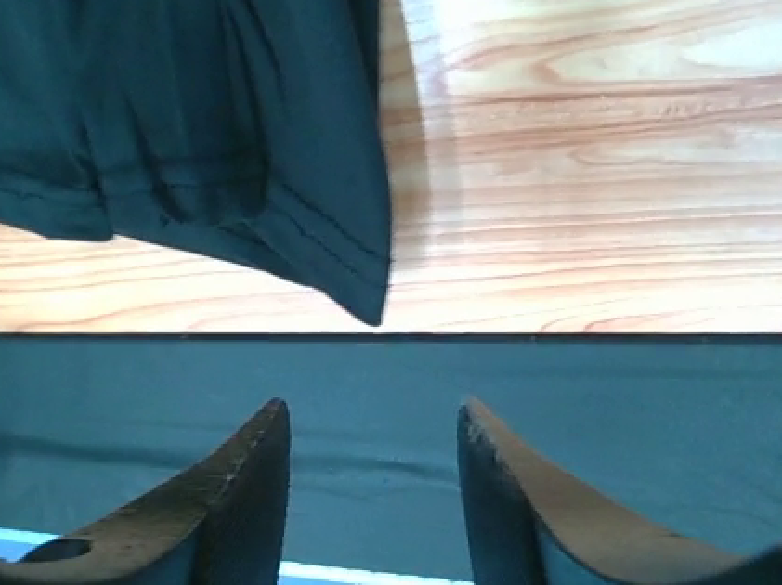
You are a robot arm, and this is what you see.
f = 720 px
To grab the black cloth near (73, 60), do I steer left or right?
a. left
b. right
a.
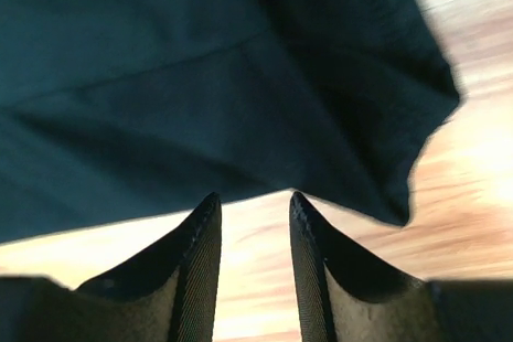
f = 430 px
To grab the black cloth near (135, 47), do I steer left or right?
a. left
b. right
a.
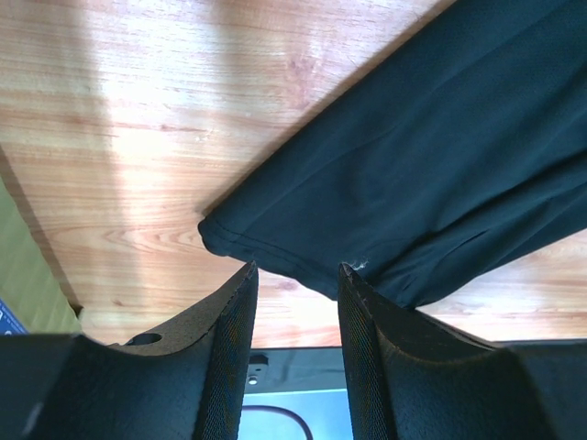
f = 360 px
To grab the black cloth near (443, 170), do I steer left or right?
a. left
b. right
b.
